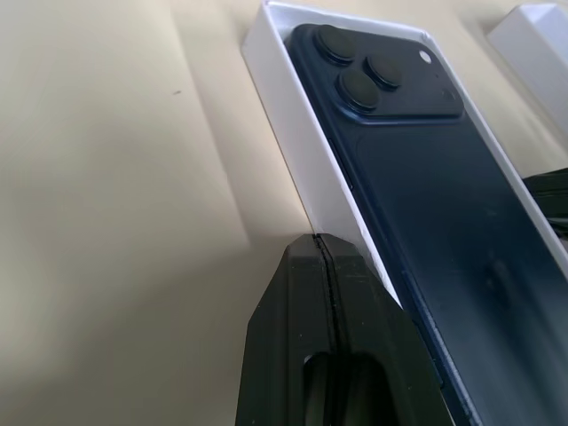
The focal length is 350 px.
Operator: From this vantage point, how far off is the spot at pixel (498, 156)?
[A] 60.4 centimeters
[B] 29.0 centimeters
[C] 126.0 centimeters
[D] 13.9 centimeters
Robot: D
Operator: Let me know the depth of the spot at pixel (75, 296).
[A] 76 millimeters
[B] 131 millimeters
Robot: A
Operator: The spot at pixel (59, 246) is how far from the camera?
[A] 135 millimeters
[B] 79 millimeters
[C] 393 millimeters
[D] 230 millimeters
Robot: B
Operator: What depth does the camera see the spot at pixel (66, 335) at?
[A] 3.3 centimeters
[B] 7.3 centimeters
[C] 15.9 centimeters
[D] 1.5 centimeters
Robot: B
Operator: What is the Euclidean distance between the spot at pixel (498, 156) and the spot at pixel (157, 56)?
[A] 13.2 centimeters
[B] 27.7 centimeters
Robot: A
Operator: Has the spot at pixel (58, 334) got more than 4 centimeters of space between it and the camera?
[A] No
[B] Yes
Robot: B
